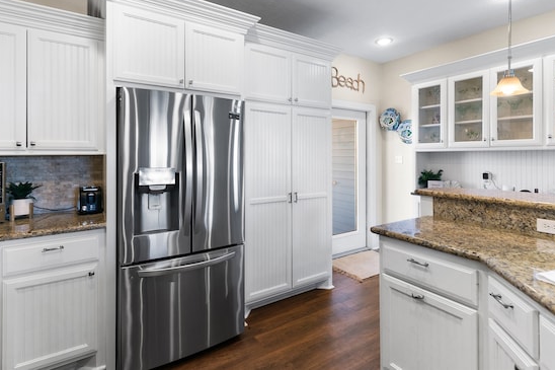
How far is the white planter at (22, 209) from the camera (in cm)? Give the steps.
Opposite edges: (11, 208), (32, 208)
Actual size: about 14.0 cm
Apparent size = 32 - 11 = 21 px
Focal length: about 310 px
Depth = focal length * actual size / apparent size = 310 * 14.0 / 21 = 206.7 cm
